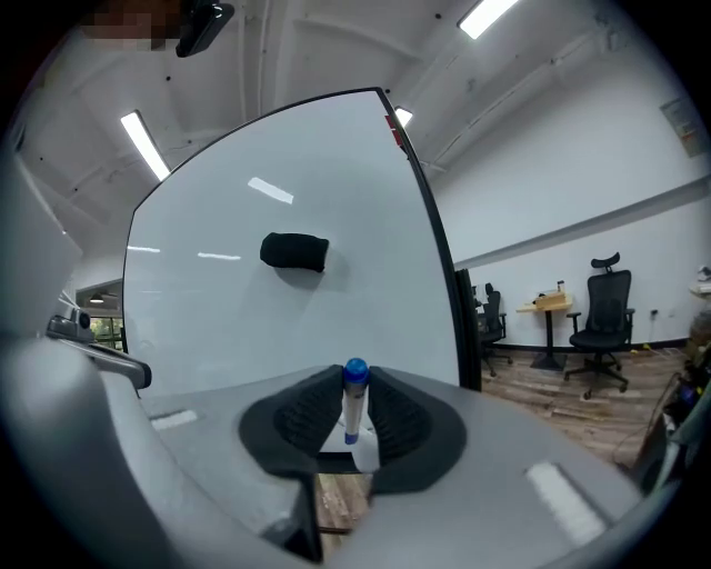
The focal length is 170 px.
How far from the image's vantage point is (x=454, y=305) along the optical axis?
25.6 cm

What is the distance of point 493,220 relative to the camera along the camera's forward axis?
197.1 centimetres

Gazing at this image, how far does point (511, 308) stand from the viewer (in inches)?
73.86

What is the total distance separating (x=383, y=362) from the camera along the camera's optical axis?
258 millimetres

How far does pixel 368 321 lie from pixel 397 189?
0.804 ft

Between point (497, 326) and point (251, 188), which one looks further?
point (497, 326)

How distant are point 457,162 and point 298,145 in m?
3.30

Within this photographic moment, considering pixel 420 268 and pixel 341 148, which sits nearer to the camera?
pixel 420 268

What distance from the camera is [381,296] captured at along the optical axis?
26.9 cm

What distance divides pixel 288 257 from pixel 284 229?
0.260 ft

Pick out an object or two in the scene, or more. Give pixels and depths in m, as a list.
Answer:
- blue cap [356, 370]: 0.101 m
- black eraser [294, 252]: 0.247 m

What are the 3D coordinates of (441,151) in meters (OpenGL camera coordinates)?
(1.342, 2.078, -2.059)

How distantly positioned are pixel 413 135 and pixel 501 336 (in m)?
3.07

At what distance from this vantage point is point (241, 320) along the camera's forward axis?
282 millimetres

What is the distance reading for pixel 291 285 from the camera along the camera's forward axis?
0.922 ft

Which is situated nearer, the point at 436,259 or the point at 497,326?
the point at 436,259

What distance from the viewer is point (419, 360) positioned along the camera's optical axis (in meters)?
0.26

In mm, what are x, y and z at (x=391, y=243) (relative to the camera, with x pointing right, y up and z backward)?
(60, 67, -275)
